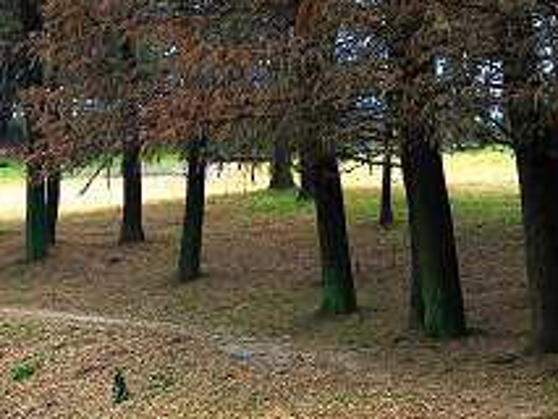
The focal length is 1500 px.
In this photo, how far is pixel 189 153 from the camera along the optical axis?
19325 millimetres

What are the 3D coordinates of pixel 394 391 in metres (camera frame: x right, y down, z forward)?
(1.12, 1.77, 14.48)

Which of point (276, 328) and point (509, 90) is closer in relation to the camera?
point (509, 90)

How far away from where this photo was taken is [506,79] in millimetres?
12308

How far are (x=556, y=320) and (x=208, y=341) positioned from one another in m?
5.28

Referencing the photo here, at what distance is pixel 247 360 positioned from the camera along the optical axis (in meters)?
17.4

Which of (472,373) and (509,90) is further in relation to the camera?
(472,373)

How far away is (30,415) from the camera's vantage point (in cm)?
1757

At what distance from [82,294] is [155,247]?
4.18m

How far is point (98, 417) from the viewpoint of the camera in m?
16.4

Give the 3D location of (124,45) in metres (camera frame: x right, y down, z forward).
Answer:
(-1.79, -1.90, 17.59)

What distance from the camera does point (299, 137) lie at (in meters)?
15.6

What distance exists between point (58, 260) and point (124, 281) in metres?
2.60

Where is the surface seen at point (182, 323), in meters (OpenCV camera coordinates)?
(-1.35, 1.60, 21.14)

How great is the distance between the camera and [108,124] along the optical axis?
56.8 feet

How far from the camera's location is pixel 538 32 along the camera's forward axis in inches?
458

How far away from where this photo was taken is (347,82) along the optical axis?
13657mm

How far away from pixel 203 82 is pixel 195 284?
31.2 ft

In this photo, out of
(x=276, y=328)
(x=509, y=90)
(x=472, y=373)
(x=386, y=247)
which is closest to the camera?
(x=509, y=90)

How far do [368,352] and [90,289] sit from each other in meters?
8.74

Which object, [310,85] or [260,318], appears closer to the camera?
[310,85]

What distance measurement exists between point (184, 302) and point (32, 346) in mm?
3161

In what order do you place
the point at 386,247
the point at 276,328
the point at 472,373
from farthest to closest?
the point at 386,247, the point at 276,328, the point at 472,373
